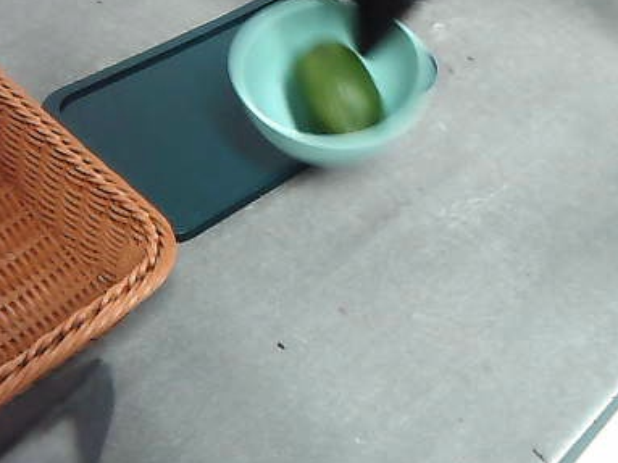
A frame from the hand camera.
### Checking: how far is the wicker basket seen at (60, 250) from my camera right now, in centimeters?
44.9 cm.

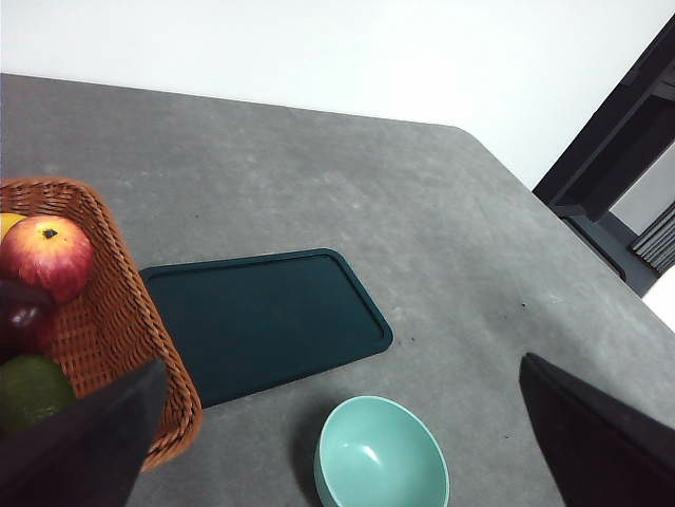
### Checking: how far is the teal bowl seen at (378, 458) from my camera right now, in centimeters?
45.2 cm.

